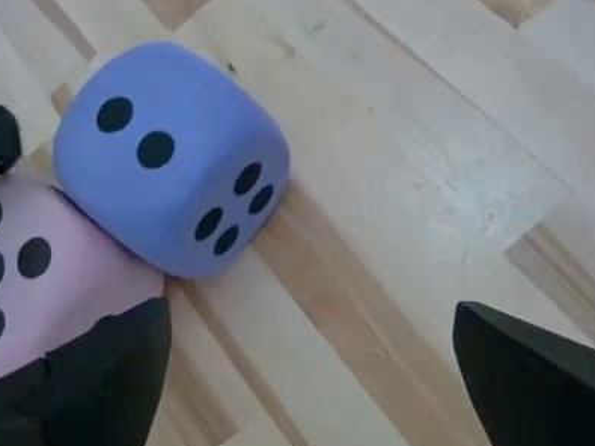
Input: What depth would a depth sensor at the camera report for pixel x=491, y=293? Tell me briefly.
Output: Approximately 229 mm.
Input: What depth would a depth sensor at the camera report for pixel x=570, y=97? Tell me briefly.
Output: Approximately 246 mm.
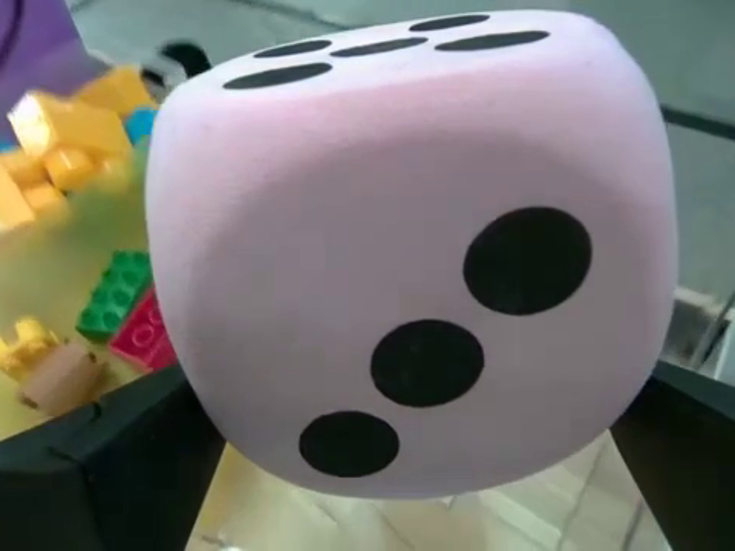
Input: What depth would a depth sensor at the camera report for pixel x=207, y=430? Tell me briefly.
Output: Approximately 89 mm.
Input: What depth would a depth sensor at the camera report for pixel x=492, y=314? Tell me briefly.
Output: Approximately 68 mm.
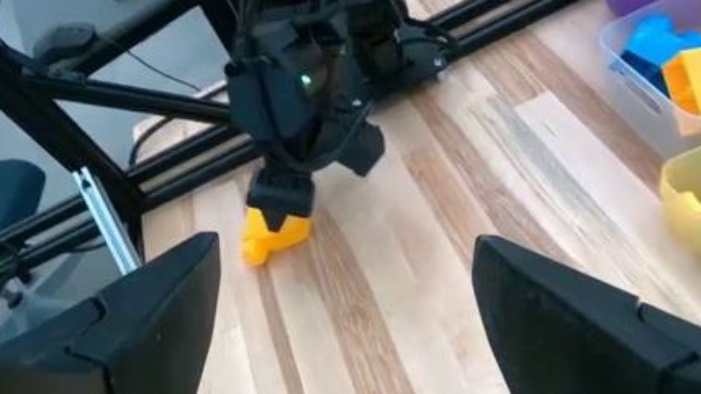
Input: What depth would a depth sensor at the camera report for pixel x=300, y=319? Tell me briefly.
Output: Approximately 521 mm.
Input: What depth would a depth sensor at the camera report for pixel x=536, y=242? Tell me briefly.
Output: Approximately 500 mm.
